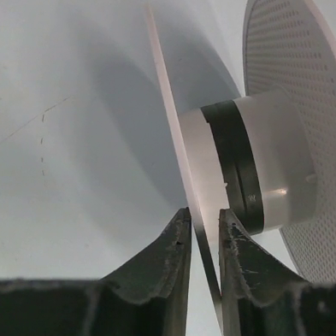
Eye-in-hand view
Query: Need the camera-distance difference: point [160, 166] minus the white spool at pixel [280, 169]. Give it in metres. Answer in JSON.
Result: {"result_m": 0.140}
Query: Need the camera-distance difference: point [327, 182] minus point [7, 295]. Give it in metres. Answer in JSON.
Result: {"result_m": 0.126}
Query: Need the camera-distance difference: point [30, 111] minus point [324, 209]. Give it in metres. Answer in JSON.
Result: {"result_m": 0.156}
Query: Along the viewing direction, how far away is point [88, 214] in metres? Answer in JSON.
Result: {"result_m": 0.328}
Query: Estimate the camera's range to point [194, 157]. Give it in metres. Answer in JSON.
Result: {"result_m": 0.184}
Query: What is the distance between the white spool at pixel [280, 169] and point [7, 295], measured point to point in metres? Answer in JSON.
Result: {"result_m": 0.164}
